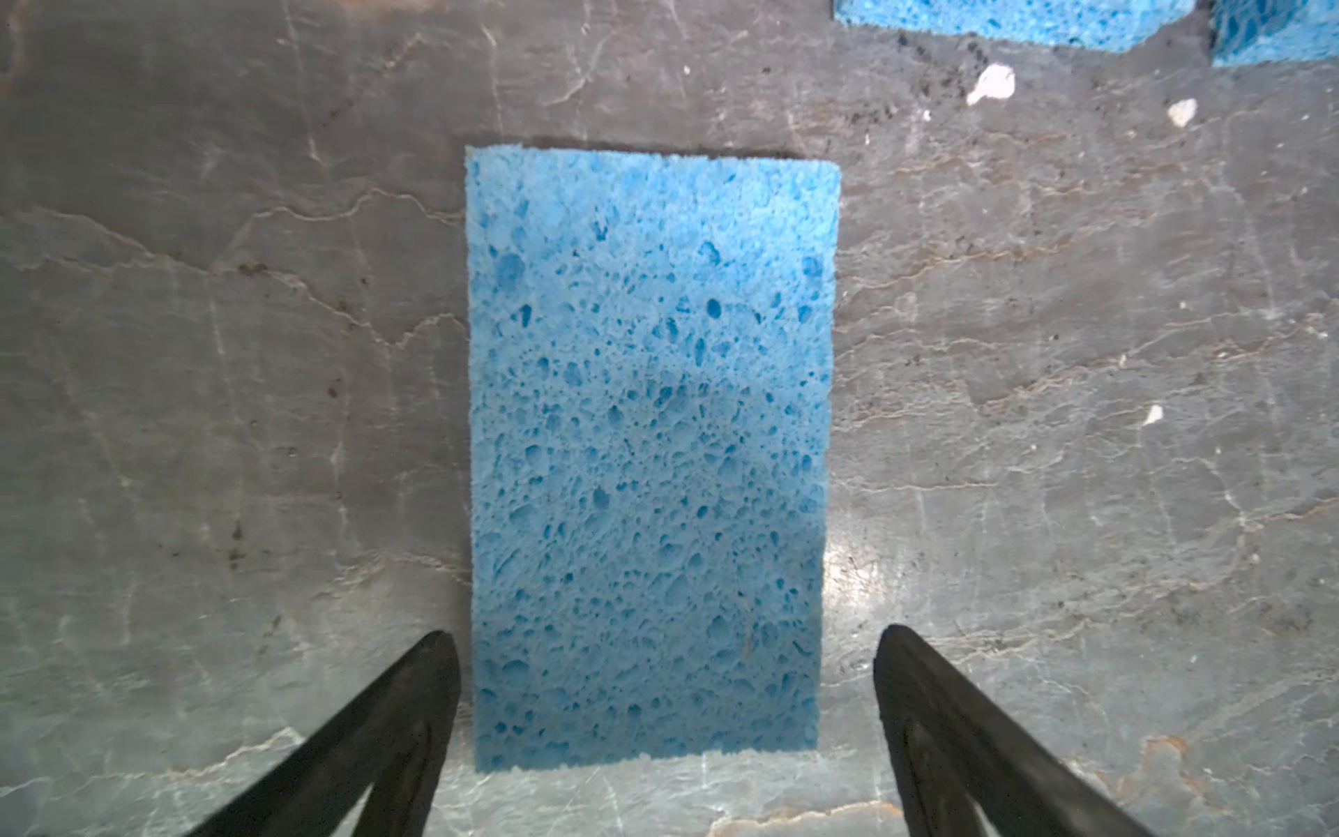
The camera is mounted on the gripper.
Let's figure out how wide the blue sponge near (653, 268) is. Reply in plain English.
My estimate is 0.073 m.
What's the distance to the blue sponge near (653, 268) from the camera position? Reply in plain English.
Close to 0.095 m.
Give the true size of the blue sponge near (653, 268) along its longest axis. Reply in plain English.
Maybe 0.118 m.
